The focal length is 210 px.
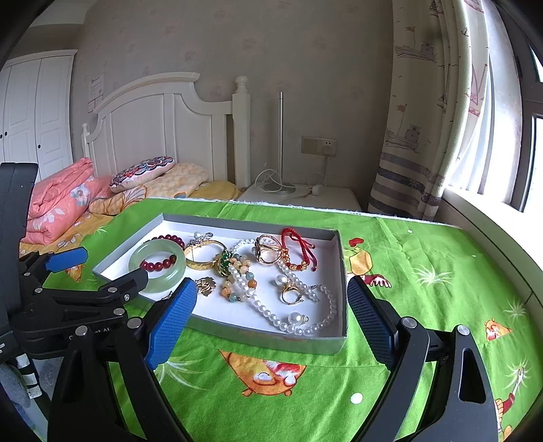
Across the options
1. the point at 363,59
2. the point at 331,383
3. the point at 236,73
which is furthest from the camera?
the point at 236,73

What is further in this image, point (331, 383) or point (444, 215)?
point (444, 215)

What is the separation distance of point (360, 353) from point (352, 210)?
70.6 centimetres

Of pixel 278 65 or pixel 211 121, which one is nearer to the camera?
pixel 278 65

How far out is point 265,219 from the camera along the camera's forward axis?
0.38 metres

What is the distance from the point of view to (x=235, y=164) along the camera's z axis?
1.03 m

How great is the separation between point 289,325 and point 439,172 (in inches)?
20.23

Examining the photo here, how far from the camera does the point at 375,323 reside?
2.74 inches

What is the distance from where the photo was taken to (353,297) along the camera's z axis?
0.10m

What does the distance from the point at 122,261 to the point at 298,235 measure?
0.832 ft

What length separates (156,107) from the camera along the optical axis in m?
0.95

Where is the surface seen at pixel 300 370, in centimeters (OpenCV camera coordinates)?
(2.2, 11.8, 13.9)

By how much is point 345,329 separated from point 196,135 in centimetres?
113.0

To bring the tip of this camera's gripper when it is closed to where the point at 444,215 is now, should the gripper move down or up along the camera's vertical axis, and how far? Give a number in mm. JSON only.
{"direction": "up", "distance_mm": 62}

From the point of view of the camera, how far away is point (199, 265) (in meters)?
0.24

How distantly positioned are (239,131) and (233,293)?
0.91 metres

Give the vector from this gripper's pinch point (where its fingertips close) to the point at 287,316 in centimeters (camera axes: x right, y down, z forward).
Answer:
(1.3, 5.2, 6.1)

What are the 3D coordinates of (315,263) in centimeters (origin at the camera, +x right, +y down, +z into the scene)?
(5.4, 4.9, 25.8)

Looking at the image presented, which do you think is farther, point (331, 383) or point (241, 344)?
point (241, 344)

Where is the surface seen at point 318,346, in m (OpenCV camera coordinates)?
(0.036, 0.096, 0.143)

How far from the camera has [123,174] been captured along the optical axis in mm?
790

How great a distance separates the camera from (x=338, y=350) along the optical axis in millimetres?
145

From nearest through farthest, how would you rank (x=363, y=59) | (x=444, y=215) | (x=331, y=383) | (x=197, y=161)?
(x=331, y=383)
(x=444, y=215)
(x=363, y=59)
(x=197, y=161)

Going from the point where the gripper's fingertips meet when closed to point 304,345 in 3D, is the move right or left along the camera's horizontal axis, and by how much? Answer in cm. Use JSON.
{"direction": "right", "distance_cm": 2.4}

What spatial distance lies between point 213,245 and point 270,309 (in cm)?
14.0

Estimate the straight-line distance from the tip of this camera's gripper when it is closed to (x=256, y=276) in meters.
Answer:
0.12

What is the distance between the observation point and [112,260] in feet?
0.72
